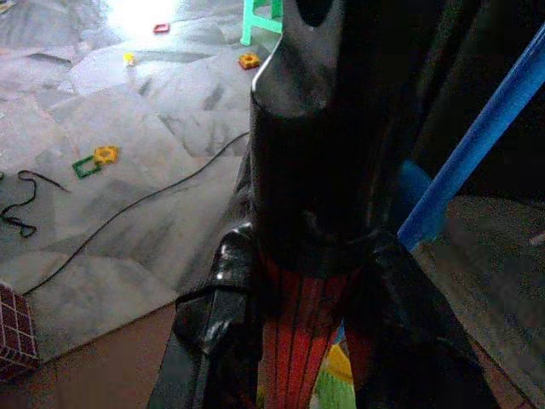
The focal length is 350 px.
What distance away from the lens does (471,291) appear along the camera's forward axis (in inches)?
34.32

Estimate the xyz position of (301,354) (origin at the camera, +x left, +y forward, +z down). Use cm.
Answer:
(-0.7, 9.8, 4.2)

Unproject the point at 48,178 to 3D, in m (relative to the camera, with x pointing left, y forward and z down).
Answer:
(0.673, 1.022, -0.080)

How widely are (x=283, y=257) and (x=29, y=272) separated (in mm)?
1013

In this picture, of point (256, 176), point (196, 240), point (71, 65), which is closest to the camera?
point (256, 176)

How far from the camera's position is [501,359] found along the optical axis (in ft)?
2.576

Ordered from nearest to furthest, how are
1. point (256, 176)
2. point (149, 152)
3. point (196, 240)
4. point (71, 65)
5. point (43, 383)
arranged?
point (256, 176) → point (43, 383) → point (196, 240) → point (149, 152) → point (71, 65)

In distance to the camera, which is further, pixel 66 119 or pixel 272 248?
pixel 66 119

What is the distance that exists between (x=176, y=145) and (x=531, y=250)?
3.560 feet

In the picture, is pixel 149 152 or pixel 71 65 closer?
pixel 149 152

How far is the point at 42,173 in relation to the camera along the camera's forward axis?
1.032m

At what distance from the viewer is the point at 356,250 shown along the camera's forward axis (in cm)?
6.5

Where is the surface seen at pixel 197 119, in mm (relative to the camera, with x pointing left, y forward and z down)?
(274, 1208, -299)

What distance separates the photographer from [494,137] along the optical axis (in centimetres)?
22.3

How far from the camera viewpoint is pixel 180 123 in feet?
3.914

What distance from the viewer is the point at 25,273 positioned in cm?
85.4

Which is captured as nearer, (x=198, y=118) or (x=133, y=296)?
(x=133, y=296)

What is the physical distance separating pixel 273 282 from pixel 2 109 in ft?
4.931

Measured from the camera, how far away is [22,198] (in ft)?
3.199

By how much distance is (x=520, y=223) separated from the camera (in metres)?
0.982

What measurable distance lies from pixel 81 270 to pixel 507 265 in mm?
1103

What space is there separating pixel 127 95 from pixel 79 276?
71.5 cm
